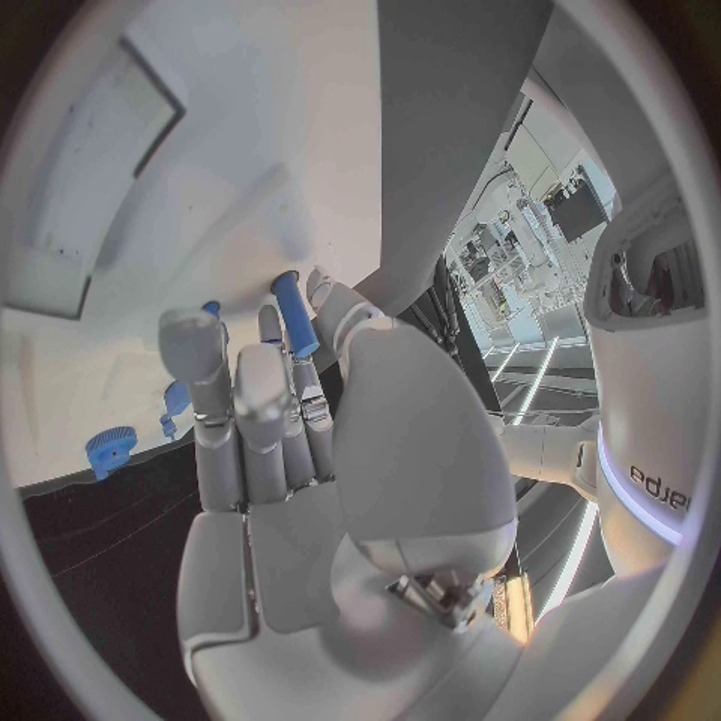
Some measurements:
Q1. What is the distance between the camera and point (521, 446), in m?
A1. 0.312 m

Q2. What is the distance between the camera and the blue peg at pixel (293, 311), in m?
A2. 0.118 m

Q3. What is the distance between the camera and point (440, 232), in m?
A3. 0.249 m

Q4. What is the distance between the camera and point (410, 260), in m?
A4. 0.275 m

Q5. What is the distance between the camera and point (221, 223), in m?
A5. 0.067 m

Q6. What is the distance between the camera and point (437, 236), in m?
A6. 0.255 m

